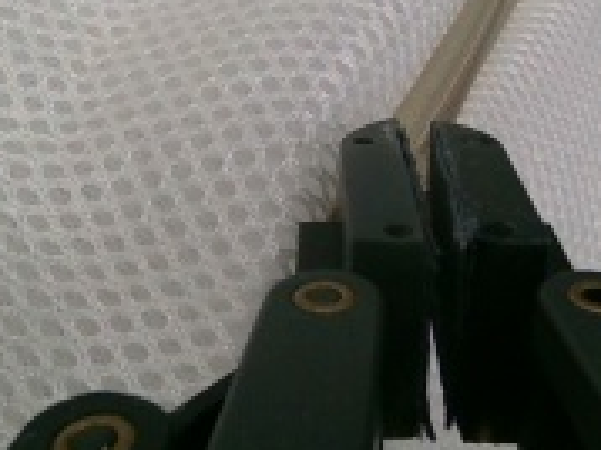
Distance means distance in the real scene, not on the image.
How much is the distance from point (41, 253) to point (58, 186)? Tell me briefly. Somewhere around 1.0 cm.
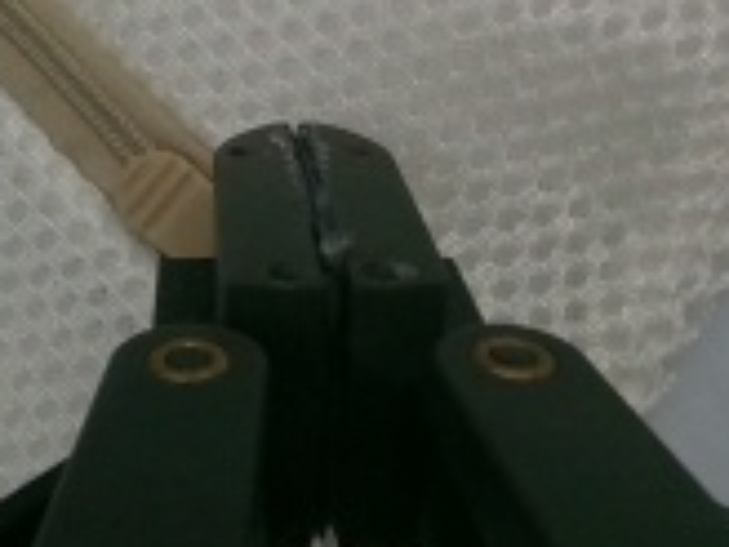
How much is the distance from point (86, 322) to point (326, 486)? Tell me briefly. Somewhere around 3.1 cm.
